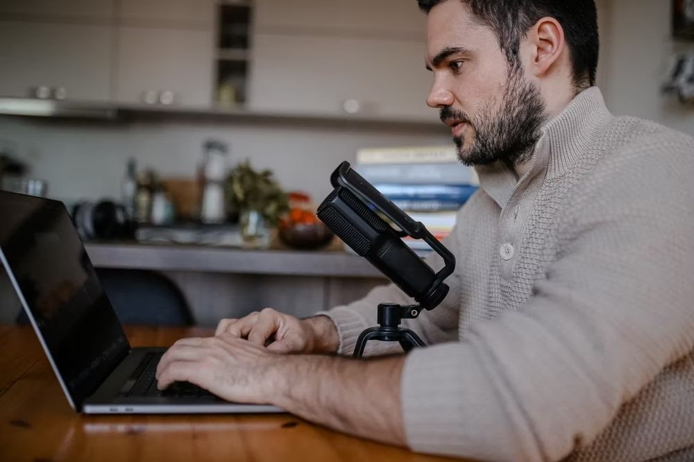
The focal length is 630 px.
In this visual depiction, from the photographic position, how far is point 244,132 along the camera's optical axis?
11.5 feet

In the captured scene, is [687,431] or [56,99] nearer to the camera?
[687,431]

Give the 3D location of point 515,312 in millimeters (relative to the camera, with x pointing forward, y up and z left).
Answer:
(672, -87, -180)

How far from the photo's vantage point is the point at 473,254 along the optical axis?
1.16 meters

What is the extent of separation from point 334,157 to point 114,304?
83.8 inches

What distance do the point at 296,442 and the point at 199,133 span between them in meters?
3.06

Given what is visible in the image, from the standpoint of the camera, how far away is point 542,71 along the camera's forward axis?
1.07 meters

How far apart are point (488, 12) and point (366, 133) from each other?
8.14 feet

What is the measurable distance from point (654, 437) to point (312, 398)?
1.38ft

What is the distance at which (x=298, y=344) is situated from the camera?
100cm

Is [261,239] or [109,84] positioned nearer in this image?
[261,239]

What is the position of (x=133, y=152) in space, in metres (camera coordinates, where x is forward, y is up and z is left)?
(3.47, 0.43, 1.18)

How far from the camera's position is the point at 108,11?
3.18 metres

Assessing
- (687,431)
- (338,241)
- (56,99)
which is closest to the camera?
(687,431)

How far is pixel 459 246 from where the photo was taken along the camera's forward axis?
1.28 m

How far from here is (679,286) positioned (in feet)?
2.22

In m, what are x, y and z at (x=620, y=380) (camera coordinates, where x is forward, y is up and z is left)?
(0.62, -0.15, -0.27)

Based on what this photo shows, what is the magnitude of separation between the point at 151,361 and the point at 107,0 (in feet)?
9.14

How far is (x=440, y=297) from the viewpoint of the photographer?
2.93ft

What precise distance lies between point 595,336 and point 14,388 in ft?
2.25

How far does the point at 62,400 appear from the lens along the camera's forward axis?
28.9 inches

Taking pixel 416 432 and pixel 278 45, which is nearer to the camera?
pixel 416 432

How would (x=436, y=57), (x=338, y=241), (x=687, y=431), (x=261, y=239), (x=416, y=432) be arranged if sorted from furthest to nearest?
(x=338, y=241) → (x=261, y=239) → (x=436, y=57) → (x=687, y=431) → (x=416, y=432)
